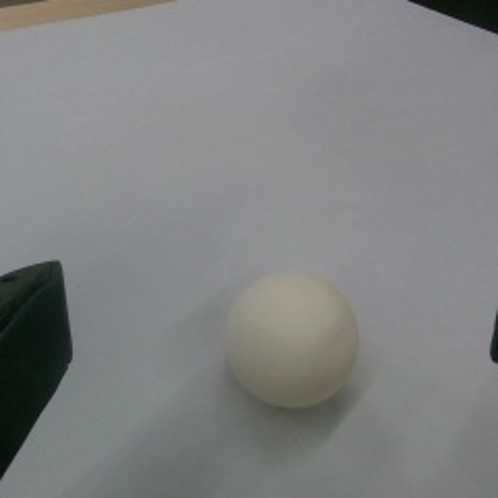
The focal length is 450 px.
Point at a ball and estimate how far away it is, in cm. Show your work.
Location: (293, 339)
Endpoints: (292, 270), (292, 407)
Span in the image = 407 - 270 = 137 px
True span ~ 3.9 cm
Distance from the camera = focal length * true span / span in the image = 450 * 3.9 / 137 = 12.8 cm
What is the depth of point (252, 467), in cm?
13.1
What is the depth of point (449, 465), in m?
0.137
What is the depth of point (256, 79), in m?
0.299
